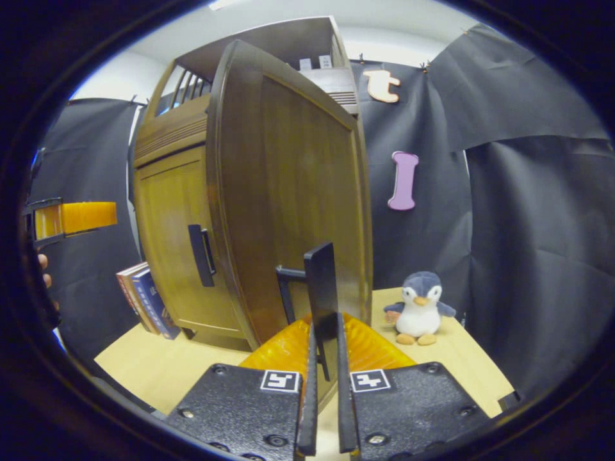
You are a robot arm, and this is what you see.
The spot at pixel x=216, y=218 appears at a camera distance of 121 millimetres.
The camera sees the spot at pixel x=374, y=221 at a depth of 949 millimetres.
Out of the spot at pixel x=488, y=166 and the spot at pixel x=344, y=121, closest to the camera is the spot at pixel x=344, y=121.
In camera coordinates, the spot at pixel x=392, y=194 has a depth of 908 millimetres.
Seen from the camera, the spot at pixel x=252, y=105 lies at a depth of 128 millimetres.
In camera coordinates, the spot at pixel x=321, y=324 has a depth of 113 millimetres.
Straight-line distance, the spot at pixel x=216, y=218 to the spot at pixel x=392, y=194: 931 millimetres.
